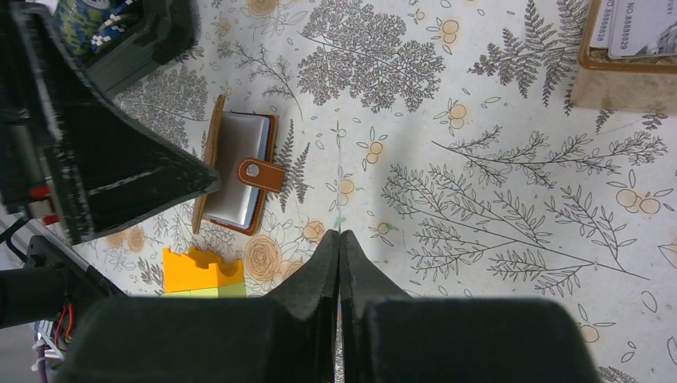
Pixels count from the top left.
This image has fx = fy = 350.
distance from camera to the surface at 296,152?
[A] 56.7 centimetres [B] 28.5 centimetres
[B]
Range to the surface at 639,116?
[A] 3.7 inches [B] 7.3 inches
[B]
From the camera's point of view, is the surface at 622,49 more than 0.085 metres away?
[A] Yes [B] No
[A]
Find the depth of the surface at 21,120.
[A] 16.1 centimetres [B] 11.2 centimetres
[A]
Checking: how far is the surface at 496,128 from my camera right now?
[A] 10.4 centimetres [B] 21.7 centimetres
[B]
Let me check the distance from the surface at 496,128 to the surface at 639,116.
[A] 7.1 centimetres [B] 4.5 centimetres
[A]
